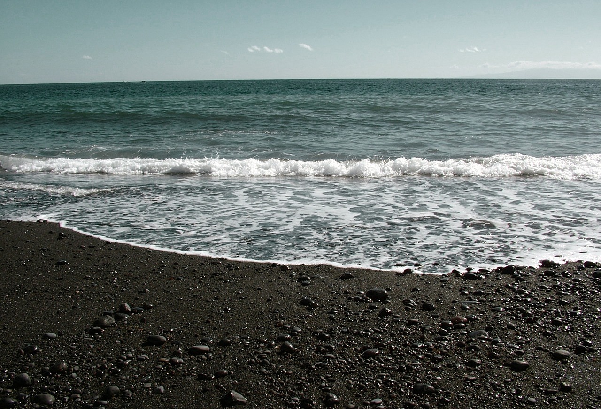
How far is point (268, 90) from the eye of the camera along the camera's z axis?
52.9 m

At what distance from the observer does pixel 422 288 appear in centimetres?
429

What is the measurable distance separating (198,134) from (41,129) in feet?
26.6

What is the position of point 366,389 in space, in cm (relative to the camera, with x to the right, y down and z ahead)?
(43, 119, 282)

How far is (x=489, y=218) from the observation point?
6.77 metres

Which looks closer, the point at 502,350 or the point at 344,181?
the point at 502,350

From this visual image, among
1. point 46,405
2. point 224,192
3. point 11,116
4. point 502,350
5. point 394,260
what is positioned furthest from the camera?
point 11,116

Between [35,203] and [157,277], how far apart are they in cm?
490

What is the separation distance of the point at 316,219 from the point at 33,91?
7456cm

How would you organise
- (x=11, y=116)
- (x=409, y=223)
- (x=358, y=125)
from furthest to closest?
(x=11, y=116) → (x=358, y=125) → (x=409, y=223)

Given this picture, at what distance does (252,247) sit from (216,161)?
7.00 meters

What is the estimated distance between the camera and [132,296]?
417 cm

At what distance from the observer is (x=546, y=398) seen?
274 cm

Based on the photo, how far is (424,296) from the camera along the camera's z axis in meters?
4.12

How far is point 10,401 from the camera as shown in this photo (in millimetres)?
2672

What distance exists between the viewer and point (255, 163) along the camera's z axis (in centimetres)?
1195

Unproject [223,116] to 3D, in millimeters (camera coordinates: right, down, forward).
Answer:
(-3910, -4484, 22203)

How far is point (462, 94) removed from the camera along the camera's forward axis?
39.9m

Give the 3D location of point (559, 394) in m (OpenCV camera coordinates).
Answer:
(1.65, 1.21, 2.77)

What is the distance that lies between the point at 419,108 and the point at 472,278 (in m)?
22.5

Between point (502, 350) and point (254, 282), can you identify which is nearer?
point (502, 350)

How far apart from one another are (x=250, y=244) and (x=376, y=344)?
2.76 m
